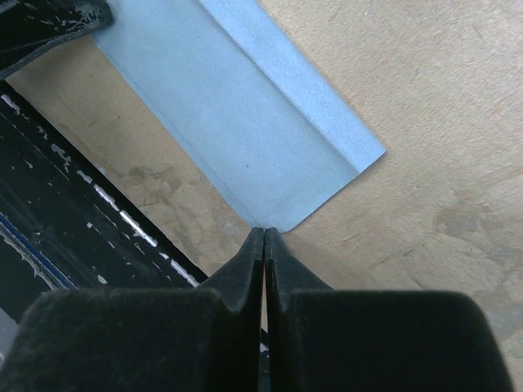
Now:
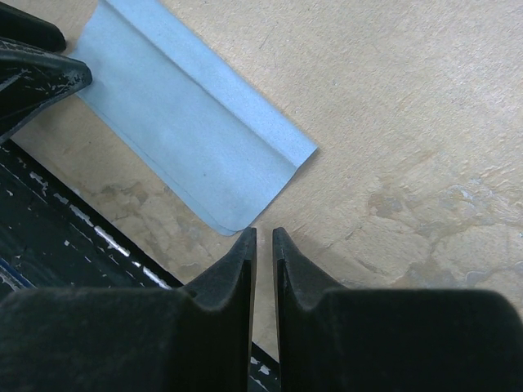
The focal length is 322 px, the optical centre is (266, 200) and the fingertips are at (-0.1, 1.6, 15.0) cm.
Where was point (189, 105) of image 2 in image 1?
[237, 83]
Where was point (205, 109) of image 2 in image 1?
[255, 90]
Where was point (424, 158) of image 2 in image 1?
[515, 173]
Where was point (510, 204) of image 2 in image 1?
out of view
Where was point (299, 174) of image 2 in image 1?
[359, 177]
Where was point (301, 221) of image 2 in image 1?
[355, 230]
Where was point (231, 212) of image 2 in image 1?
[274, 211]
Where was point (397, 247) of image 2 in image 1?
[463, 270]
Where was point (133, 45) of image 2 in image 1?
[175, 3]
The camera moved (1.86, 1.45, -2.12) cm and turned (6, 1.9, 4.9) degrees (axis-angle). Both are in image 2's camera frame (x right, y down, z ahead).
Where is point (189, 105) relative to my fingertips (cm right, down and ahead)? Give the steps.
Match in image 1: (237, 83)
Lens distortion: small
With the camera's turn undone = (237, 83) rotated by (-6, -1.9, -4.9) degrees = (219, 123)
Parallax in x = 219 - 189 = 30 px
Pixels from centre = 219 - 266 = -47 px
Depth = (focal length * move right - pixels from centre * move ahead) / parallax = (322 * 1.86 - (-47) * (-2.12)) / 30 = (598.92 - 99.64) / 30 = 499.28 / 30 = 16.6 cm
Right of the camera = (x - centre x) * depth / focal length = (189 - 266) * 16.6 / 322 = -4.0 cm
Down from the camera = (y - centre y) * depth / focal length = (105 - 200) * 16.6 / 322 = -4.9 cm
From the fingertips = (right, down, depth) - fingertips = (-4.0, -4.9, 16.6) - (-0.1, 1.6, 15.0) = (-3.9, -6.5, 1.6) cm
Would closing now pinch that exact spot? no
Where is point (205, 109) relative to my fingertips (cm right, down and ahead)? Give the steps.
Match in image 1: (255, 90)
Lens distortion: small
With the camera's turn undone = (255, 90) rotated by (-6, -1.9, -4.9) degrees = (237, 128)
Parallax in x = 237 - 205 = 32 px
Pixels from centre = 237 - 266 = -29 px
Depth = (focal length * move right - pixels from centre * move ahead) / parallax = (322 * 1.86 - (-29) * (-2.12)) / 32 = (598.92 - 61.48) / 32 = 537.44 / 32 = 16.8 cm
Right of the camera = (x - centre x) * depth / focal length = (205 - 266) * 16.8 / 322 = -3.2 cm
Down from the camera = (y - centre y) * depth / focal length = (109 - 200) * 16.8 / 322 = -4.7 cm
From the fingertips = (right, down, depth) - fingertips = (-3.2, -4.7, 16.8) - (-0.1, 1.6, 15.0) = (-3.1, -6.3, 1.8) cm
Would closing now pinch that exact spot? no
